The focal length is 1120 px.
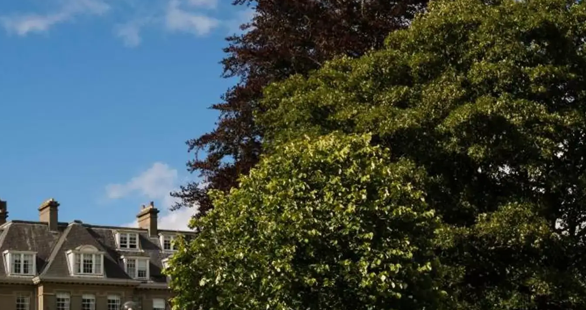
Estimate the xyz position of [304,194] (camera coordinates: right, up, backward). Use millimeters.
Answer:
(352, -1155, -32775)

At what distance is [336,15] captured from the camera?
153 ft

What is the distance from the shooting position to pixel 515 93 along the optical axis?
116ft

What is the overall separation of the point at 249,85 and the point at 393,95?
11.6m

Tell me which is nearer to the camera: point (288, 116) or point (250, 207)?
point (250, 207)

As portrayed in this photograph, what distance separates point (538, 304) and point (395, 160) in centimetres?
650

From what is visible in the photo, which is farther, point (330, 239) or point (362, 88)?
point (362, 88)

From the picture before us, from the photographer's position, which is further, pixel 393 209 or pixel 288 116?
pixel 288 116

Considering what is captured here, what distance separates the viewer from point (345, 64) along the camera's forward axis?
4108 centimetres

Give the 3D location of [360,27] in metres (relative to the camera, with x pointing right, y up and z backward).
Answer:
(2.80, 5.29, -46.59)

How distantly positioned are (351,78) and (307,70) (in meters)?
8.28

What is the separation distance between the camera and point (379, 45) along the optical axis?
46.2 meters

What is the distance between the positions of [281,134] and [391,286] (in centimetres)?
1016

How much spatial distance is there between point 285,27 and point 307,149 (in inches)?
572

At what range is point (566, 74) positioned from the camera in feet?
114

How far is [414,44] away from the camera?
3797 centimetres

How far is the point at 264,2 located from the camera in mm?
47849

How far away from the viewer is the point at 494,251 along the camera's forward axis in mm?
35188

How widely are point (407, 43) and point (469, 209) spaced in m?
6.25

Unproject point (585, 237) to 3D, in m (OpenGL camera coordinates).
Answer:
(9.39, -2.65, -35.92)

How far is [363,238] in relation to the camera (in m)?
32.0
